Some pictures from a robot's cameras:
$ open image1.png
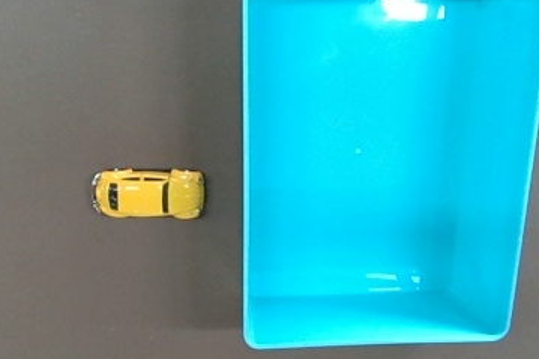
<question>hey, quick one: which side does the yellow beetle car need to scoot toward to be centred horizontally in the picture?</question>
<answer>Right</answer>
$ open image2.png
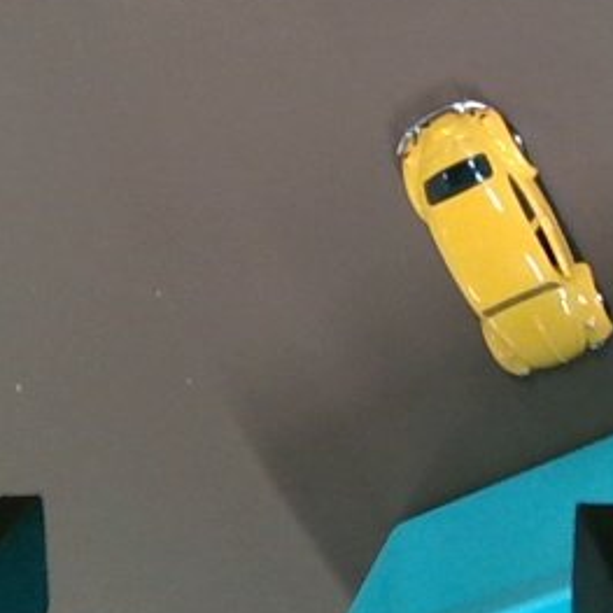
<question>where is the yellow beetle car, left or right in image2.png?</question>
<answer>Right</answer>
